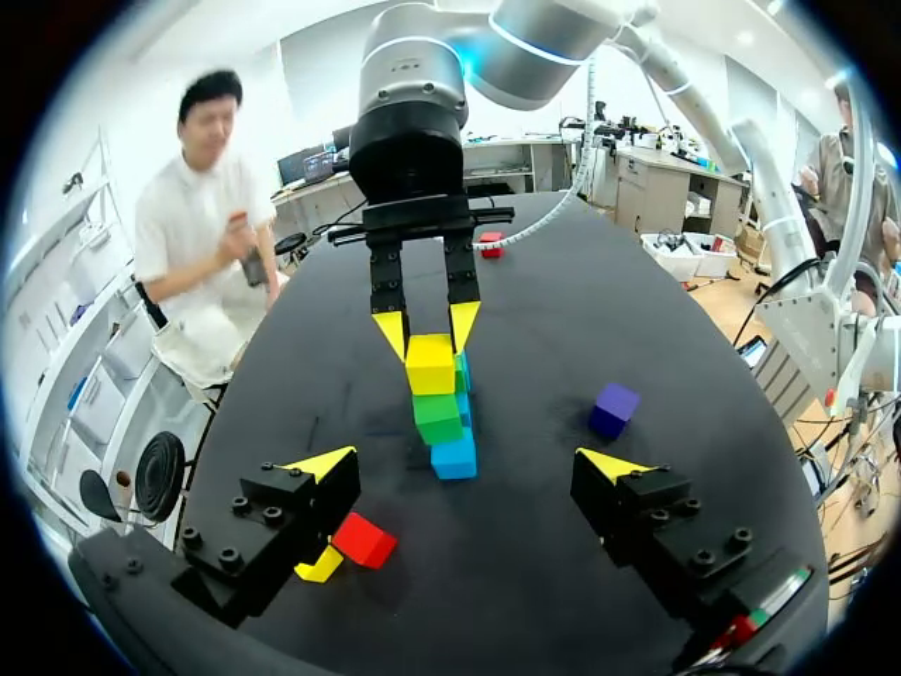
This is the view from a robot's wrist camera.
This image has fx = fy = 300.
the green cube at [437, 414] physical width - 3 cm.
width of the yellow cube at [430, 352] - 3 cm.
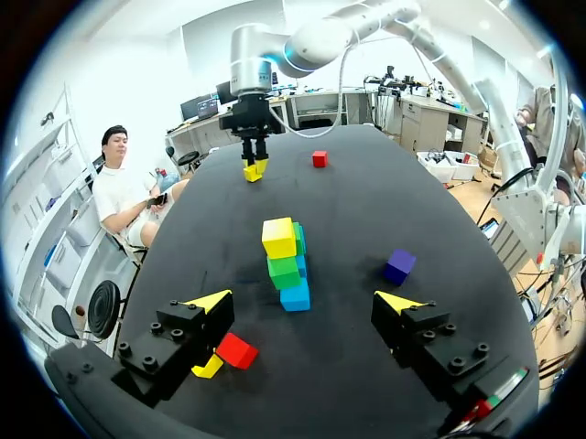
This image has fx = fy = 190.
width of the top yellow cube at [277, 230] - 3 cm.
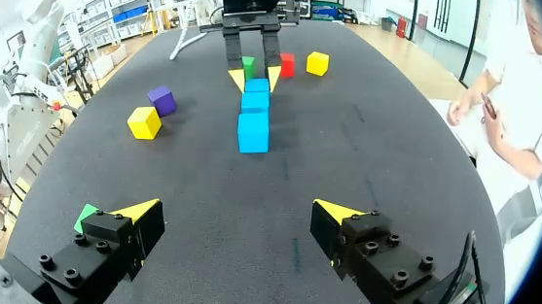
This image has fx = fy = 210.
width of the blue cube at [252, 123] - 3 cm.
